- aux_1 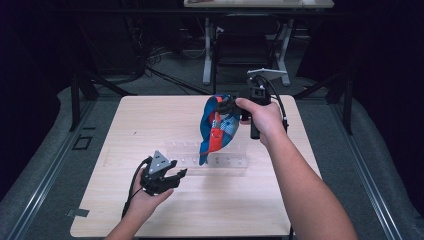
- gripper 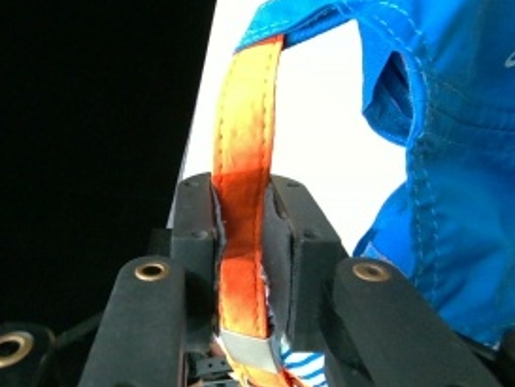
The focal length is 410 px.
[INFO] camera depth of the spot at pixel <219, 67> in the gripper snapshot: 22.8 inches
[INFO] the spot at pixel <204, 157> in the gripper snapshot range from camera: 23.0 inches
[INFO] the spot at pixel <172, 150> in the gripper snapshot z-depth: 51.7 inches
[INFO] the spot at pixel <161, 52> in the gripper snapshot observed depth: 47.2 inches
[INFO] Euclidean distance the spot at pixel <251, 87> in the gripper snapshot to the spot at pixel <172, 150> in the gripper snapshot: 49.3 inches
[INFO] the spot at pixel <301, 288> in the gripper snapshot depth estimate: 3.1 inches
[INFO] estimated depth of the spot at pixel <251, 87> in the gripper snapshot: 3.9 inches
